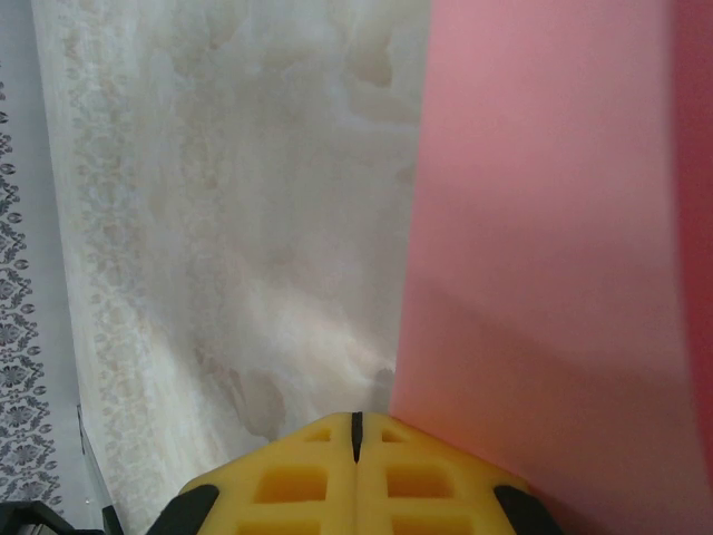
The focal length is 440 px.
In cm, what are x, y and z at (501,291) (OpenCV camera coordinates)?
(2.2, 0.3, 6.7)

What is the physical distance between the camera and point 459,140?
69mm

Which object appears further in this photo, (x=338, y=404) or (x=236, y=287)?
(x=236, y=287)

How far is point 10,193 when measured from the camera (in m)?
0.526

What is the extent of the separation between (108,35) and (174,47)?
11.0 cm

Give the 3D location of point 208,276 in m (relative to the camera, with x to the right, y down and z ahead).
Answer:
(-0.056, 0.002, 0.166)

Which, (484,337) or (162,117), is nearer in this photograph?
(484,337)

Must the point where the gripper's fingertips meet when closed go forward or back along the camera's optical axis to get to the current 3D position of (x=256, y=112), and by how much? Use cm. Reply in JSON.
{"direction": "forward", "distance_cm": 2.9}

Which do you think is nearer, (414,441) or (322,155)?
(414,441)

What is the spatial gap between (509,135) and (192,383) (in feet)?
0.594

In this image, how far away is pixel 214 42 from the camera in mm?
138

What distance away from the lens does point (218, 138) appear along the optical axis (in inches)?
5.65

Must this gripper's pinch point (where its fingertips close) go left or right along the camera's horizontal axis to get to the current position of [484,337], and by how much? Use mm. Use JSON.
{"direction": "right", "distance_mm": 20}

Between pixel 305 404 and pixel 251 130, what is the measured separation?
79 mm

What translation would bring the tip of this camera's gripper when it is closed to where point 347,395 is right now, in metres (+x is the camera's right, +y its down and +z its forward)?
(-0.003, -0.006, 0.012)

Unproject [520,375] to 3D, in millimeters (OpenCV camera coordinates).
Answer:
(25, 16, 66)

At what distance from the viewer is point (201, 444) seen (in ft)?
0.653

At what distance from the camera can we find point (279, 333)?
128 millimetres

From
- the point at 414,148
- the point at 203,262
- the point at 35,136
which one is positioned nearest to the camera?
the point at 414,148

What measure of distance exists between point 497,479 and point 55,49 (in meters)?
0.497

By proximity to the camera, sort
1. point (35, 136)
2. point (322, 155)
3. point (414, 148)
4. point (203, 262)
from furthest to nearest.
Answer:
point (35, 136)
point (203, 262)
point (322, 155)
point (414, 148)

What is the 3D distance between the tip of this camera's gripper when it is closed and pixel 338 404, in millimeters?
17

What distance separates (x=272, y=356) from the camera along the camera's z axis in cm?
13.3

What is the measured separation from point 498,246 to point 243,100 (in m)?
0.094

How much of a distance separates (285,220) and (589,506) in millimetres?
90

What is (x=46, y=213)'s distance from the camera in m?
0.550

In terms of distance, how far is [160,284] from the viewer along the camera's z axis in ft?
0.712
